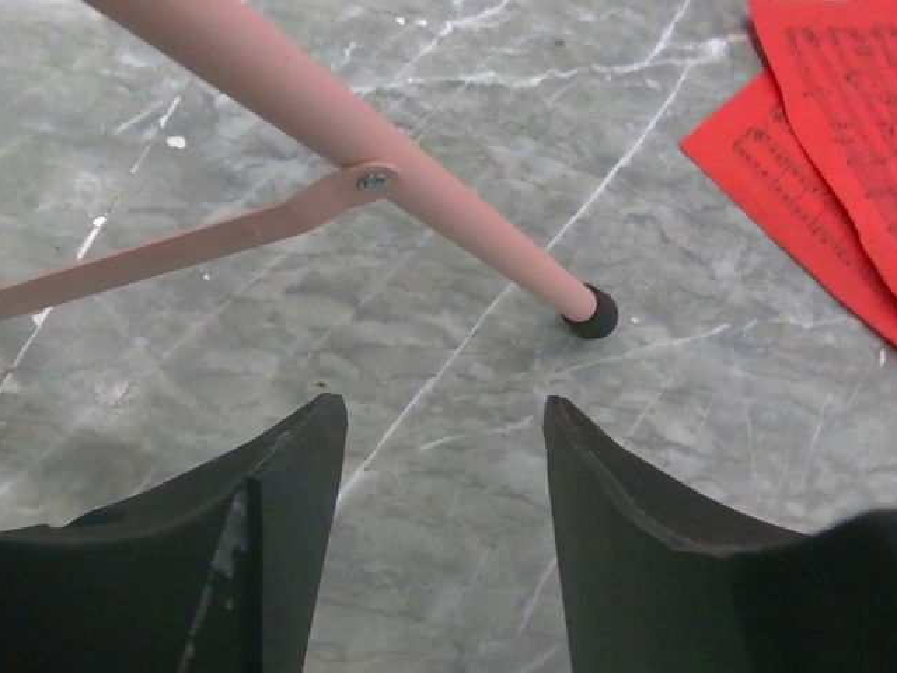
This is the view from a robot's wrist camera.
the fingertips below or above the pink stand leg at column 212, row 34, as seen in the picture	below
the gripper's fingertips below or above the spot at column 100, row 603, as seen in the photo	above
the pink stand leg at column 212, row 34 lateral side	left
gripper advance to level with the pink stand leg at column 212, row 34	6 mm
